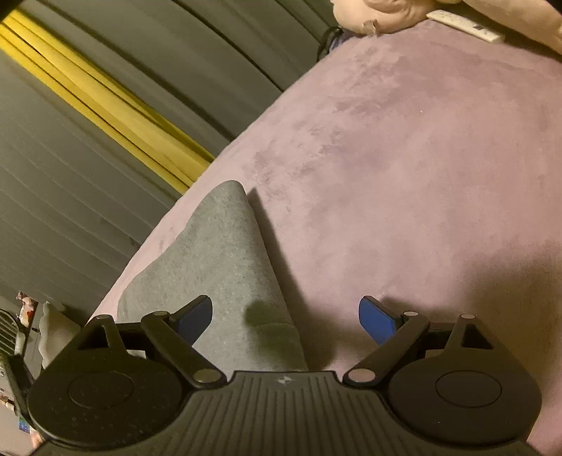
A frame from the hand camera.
how far is it the spot at (280, 40) to the spot at (444, 289)
Give it in m. Answer: 1.359m
Farther one, the spot at (481, 129) or the spot at (443, 45)? Answer: The spot at (443, 45)
need distance the pants at pixel (225, 267) to the pink blanket at pixel (404, 158)
Give it in m. Answer: 0.216m
Is the pink blanket at pixel (404, 158) more than 0.1m from where the picture was taken? Answer: Yes
What's the camera's distance to the spot at (357, 352) in m? Answer: 0.179m
How far into the scene is the pants at pixel (225, 267), counting from the camera in m? Answer: 0.270m
What's the camera's distance to the spot at (368, 284) in m? Answer: 0.201m
Can you tell me whether the spot at (444, 289) or the spot at (448, 71) is closer to the camera? Answer: The spot at (444, 289)
